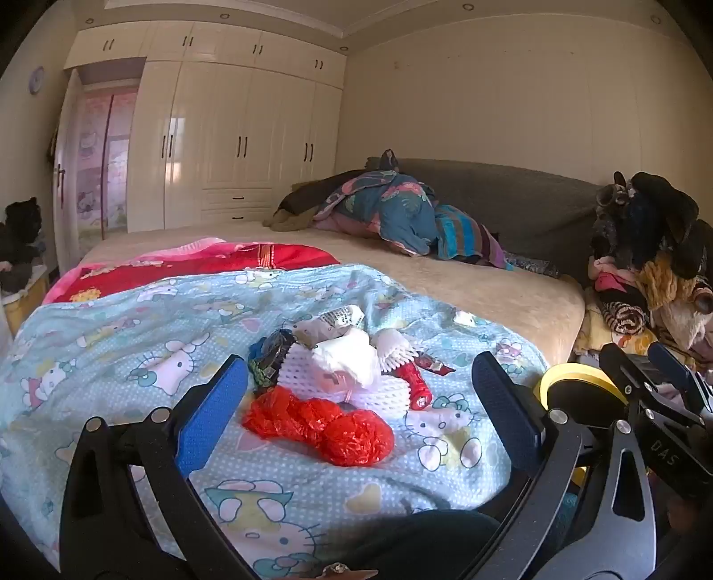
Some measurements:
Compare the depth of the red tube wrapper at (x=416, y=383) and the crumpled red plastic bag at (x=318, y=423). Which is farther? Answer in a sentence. Measured from the camera, the farther of the red tube wrapper at (x=416, y=383) and the crumpled red plastic bag at (x=318, y=423) is the red tube wrapper.
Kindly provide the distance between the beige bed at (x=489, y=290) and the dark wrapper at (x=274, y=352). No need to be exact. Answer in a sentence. The actual distance between the beige bed at (x=489, y=290) and the dark wrapper at (x=274, y=352) is close to 77 centimeters.
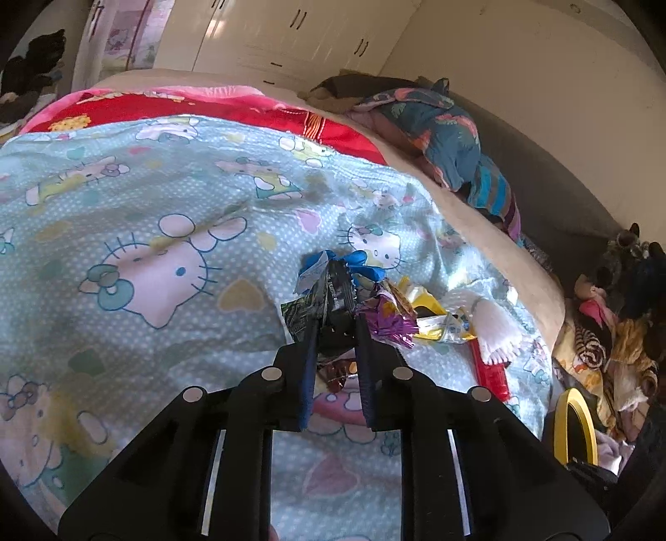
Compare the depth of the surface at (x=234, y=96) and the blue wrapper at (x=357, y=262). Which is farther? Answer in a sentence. Measured from the camera, the farther of the surface at (x=234, y=96) and the blue wrapper at (x=357, y=262) is the surface at (x=234, y=96).
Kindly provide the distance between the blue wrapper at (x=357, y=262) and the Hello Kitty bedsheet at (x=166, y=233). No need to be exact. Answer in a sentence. The actual distance between the blue wrapper at (x=357, y=262) and the Hello Kitty bedsheet at (x=166, y=233) is close to 18 centimeters.
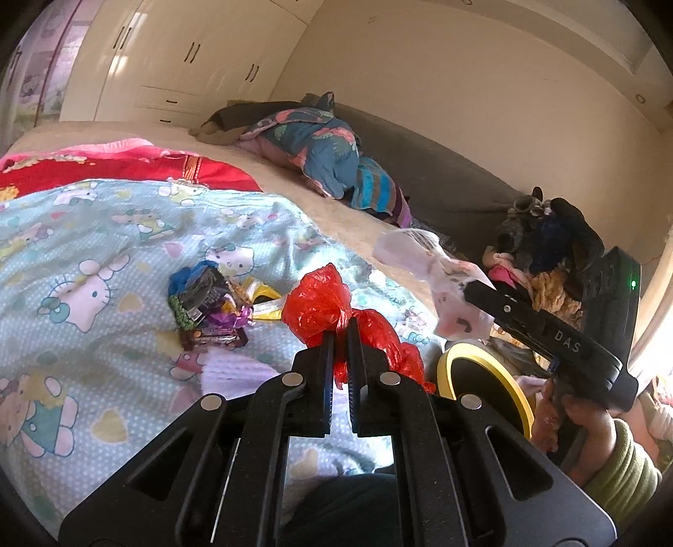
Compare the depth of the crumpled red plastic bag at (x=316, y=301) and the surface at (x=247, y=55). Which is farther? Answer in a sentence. Measured from the camera, the farther of the crumpled red plastic bag at (x=316, y=301) and the surface at (x=247, y=55) is the surface at (x=247, y=55).
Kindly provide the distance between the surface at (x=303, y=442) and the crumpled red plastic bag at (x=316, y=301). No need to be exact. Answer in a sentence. The actual distance between the surface at (x=303, y=442) and the crumpled red plastic bag at (x=316, y=301) is close to 15 centimeters.
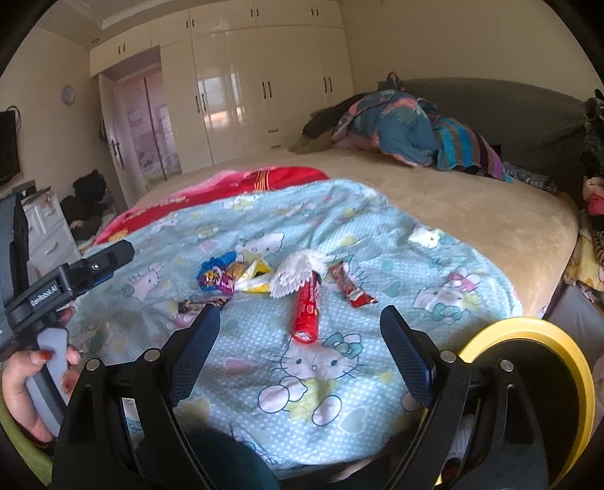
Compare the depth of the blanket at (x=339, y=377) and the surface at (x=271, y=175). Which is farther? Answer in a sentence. Measured from the camera, the farther of the blanket at (x=339, y=377) and the surface at (x=271, y=175) is the surface at (x=271, y=175).
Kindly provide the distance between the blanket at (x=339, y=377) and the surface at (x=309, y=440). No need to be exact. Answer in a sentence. The actual distance between the blanket at (x=339, y=377) and the surface at (x=309, y=440) is close to 7 centimeters.
